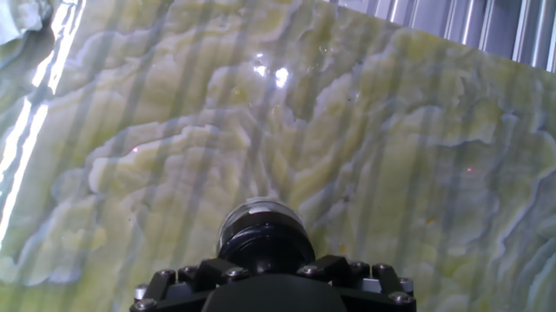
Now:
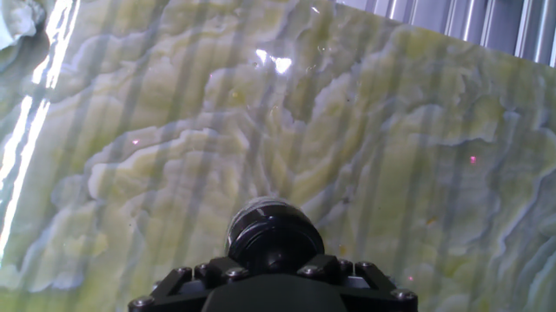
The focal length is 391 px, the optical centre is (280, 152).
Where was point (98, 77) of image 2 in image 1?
[102, 72]
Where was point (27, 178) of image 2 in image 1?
[28, 171]
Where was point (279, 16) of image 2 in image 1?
[282, 16]
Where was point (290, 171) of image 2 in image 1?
[291, 168]
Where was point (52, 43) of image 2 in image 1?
[57, 39]
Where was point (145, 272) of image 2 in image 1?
[144, 267]
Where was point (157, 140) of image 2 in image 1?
[159, 136]
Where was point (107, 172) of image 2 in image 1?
[108, 166]
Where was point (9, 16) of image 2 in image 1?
[16, 11]
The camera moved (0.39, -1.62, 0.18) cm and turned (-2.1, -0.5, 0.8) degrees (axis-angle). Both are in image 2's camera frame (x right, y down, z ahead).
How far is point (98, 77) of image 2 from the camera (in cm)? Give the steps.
Same point in image 1: (102, 72)
Lens distortion: small
With the camera's turn undone = (102, 72) rotated by (2.1, 0.5, -0.8) degrees = (103, 60)
Shift in y = 60 - 77 = -17 px
Pixels from centre = 60 - 152 = -92 px
Depth = (focal length · move down - pixels from centre · move ahead) / shift = (391 · (-1.62) - (-92) · 0.18) / (-17) = (-633.42 - (-16.56)) / (-17) = -616.86 / (-17) = 36.3 cm
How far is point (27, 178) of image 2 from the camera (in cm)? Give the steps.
Same point in image 1: (28, 171)
Lens distortion: small
With the camera's turn undone = (28, 171) rotated by (2.1, 0.5, -0.8) degrees = (33, 160)
Shift in y = 160 - 178 = -18 px
Pixels from centre = 160 - 152 = 8 px
Depth = (focal length · move down - pixels from centre · move ahead) / shift = (391 · (-1.62) - 8 · 0.18) / (-18) = (-633.42 - 1.44) / (-18) = -634.86 / (-18) = 35.3 cm
